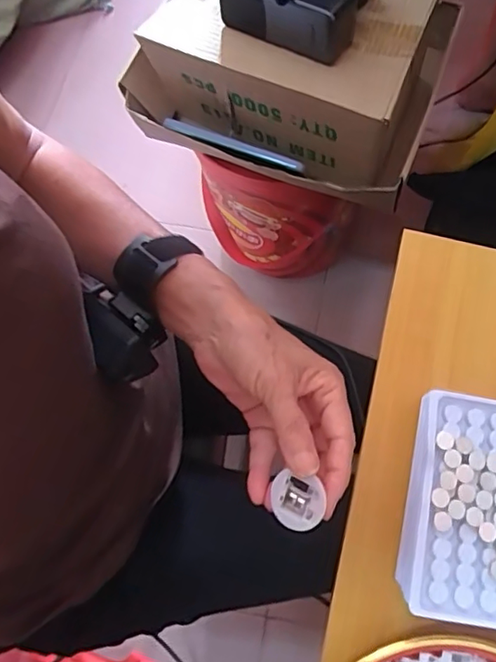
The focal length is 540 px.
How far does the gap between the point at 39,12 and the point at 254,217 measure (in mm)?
743

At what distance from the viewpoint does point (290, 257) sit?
863 mm

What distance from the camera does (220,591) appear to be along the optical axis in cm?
46.9

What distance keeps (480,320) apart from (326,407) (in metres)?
0.21

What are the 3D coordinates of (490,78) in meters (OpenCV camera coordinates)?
(0.469, -0.490, 0.940)

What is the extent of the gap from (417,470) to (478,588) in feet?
0.24

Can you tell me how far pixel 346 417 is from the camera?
0.32m

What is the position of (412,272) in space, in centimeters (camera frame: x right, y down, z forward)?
(14.5, -5.2, 44.9)

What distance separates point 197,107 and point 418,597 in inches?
20.29

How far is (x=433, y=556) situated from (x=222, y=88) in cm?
45.1

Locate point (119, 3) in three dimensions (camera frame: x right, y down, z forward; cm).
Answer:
(-27.9, -73.0, 118.4)

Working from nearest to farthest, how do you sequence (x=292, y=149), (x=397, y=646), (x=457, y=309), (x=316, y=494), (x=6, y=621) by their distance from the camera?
1. (x=316, y=494)
2. (x=397, y=646)
3. (x=6, y=621)
4. (x=457, y=309)
5. (x=292, y=149)

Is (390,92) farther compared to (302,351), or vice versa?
(390,92)

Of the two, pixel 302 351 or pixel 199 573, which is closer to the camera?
pixel 302 351

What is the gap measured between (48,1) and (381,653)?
1239 millimetres

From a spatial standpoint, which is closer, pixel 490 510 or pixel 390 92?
pixel 490 510

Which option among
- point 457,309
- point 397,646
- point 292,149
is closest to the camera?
point 397,646

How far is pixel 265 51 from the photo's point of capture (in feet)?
1.66

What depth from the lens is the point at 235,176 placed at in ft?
2.13

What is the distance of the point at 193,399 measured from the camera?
1.965 feet

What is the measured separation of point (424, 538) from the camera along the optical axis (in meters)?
0.33

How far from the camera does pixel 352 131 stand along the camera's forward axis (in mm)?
490

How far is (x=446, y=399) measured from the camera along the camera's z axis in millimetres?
340
